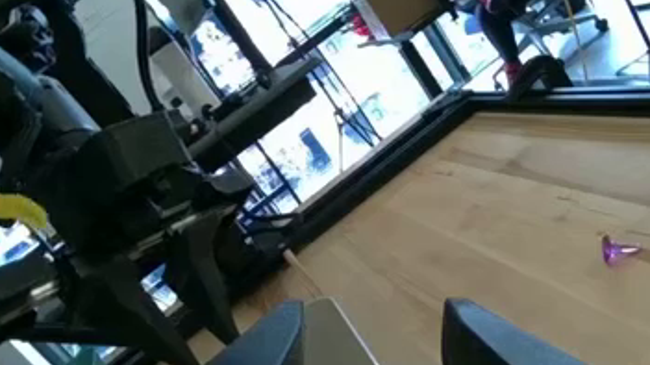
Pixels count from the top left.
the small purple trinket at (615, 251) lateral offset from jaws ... Right by 17.8cm
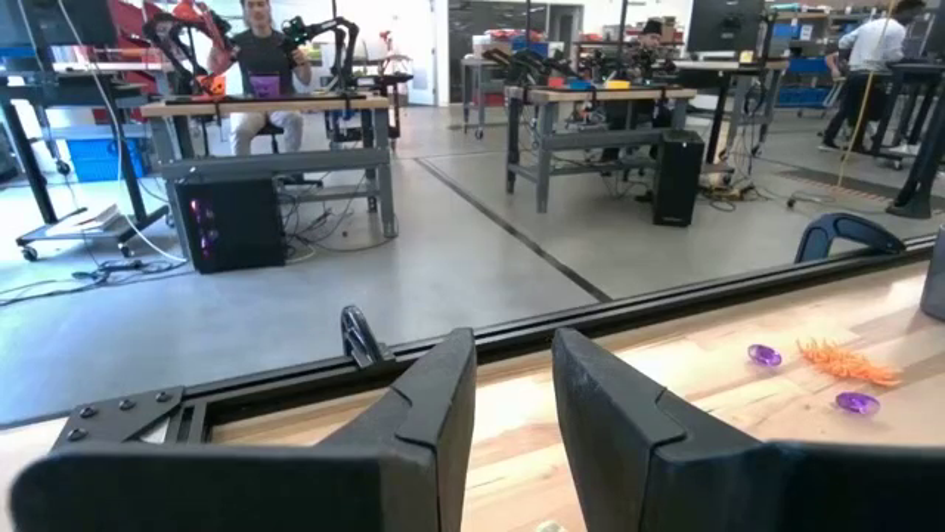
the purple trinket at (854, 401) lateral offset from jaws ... Right by 25.7cm
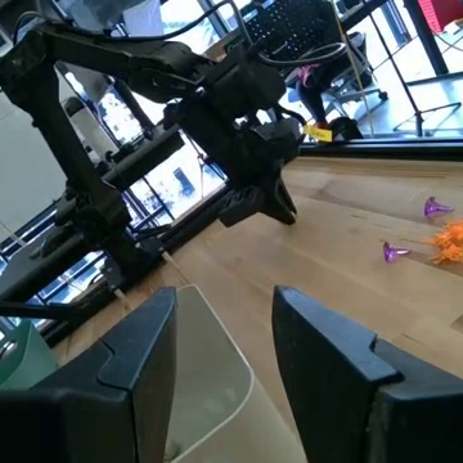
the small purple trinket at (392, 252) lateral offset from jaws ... Right by 17.8cm
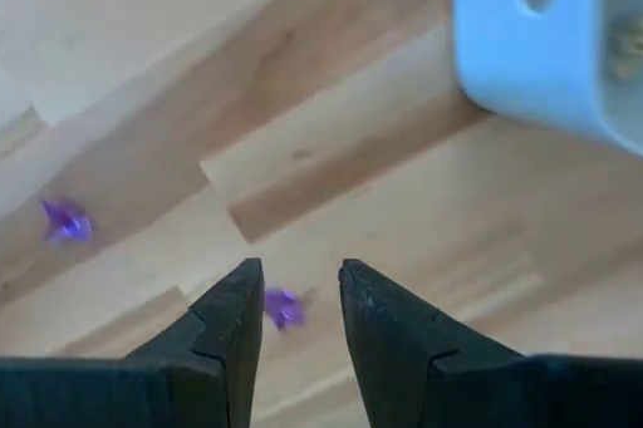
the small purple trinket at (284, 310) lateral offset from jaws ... Left by 0.3cm
